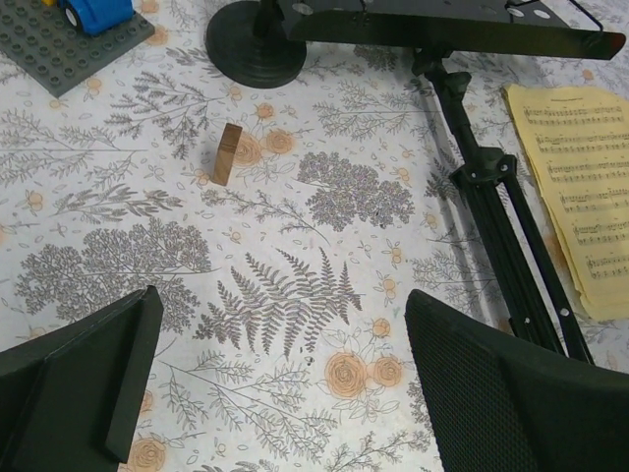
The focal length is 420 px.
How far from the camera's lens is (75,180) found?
361mm

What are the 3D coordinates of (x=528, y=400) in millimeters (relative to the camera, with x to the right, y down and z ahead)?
(37, 29, 75)

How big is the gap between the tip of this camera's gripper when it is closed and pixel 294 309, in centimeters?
23.8

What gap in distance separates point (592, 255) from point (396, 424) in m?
0.323

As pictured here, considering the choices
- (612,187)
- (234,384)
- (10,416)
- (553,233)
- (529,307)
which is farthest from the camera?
(612,187)

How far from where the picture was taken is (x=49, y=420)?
0.253ft

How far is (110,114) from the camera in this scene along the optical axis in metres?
0.393

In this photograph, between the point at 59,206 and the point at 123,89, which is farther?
the point at 123,89

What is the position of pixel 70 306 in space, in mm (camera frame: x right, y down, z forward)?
(-197, 57, 325)

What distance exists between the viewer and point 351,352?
15.15 inches

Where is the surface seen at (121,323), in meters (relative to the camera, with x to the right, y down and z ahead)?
(-0.052, 0.024, 0.110)

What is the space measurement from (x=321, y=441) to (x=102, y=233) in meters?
0.256

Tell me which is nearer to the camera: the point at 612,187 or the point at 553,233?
the point at 553,233

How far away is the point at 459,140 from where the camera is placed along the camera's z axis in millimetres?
470

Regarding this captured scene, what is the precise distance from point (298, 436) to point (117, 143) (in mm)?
308

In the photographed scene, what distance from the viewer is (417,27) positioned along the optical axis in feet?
1.330

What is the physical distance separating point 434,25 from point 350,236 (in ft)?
0.711

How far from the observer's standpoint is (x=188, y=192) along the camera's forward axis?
390mm

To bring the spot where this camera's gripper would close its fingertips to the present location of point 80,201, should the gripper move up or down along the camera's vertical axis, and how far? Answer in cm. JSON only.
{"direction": "up", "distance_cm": 5.1}

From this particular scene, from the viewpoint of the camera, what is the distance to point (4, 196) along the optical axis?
338 millimetres

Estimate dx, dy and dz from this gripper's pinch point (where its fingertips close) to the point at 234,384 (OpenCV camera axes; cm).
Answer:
(-5.5, 10.3, 19.6)

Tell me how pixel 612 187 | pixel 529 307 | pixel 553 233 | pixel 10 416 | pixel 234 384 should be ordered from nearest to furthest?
pixel 10 416
pixel 234 384
pixel 529 307
pixel 553 233
pixel 612 187

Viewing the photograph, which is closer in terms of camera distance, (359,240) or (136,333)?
(136,333)

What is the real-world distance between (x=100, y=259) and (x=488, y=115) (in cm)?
48.2

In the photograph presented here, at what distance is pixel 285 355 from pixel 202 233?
132 millimetres

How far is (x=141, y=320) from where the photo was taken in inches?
4.95

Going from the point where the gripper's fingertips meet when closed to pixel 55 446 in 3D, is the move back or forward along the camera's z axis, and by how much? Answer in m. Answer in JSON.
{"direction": "back", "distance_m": 0.070}
